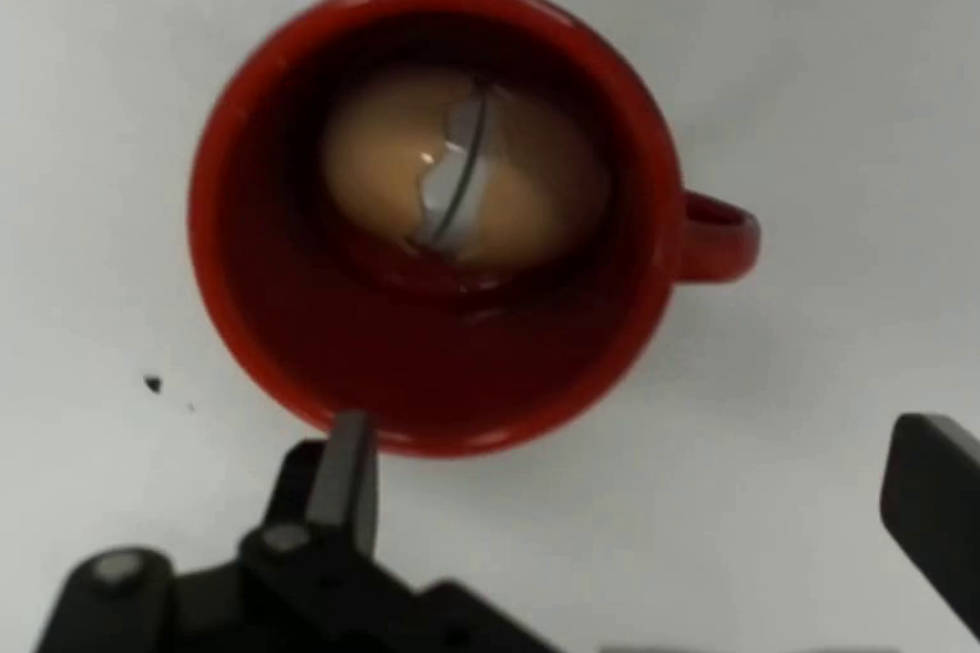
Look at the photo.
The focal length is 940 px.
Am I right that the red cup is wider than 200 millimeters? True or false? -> false
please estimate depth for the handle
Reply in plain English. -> Seen from the camera, the handle lies at a depth of 193 millimeters.
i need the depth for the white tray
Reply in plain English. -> From the lens, the white tray is about 234 millimeters away.
